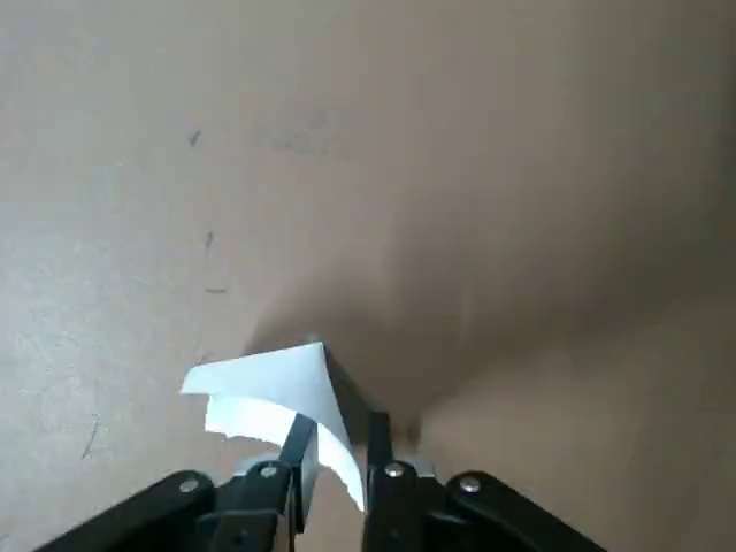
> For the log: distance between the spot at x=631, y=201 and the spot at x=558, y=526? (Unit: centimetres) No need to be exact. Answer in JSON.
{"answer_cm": 12}
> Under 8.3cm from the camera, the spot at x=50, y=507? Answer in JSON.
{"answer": false}
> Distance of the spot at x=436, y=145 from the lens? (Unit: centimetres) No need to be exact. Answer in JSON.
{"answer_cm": 16}
